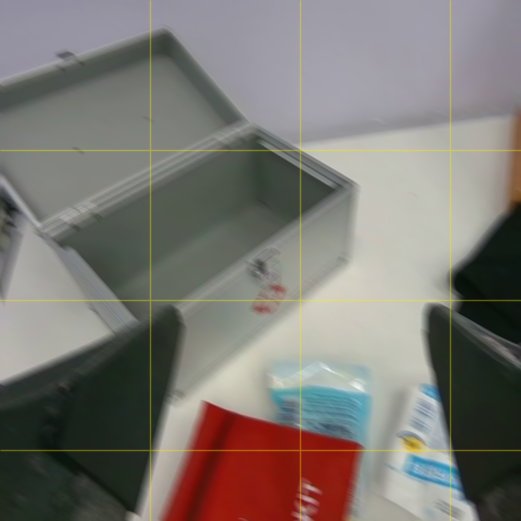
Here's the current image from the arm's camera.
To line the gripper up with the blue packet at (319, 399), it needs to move 14 mm to the right.
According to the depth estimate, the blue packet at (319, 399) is 380 mm from the camera.
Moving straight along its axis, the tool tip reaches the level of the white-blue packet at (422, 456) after 16 mm.
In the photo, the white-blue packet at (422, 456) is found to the right of the gripper.
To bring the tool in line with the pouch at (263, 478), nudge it left.
